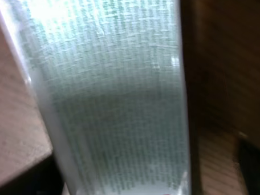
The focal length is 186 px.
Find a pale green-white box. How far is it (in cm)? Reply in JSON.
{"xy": [110, 92], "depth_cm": 7.9}
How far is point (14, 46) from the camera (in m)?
0.08
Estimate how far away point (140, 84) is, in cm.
8.0
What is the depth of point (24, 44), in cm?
7.4
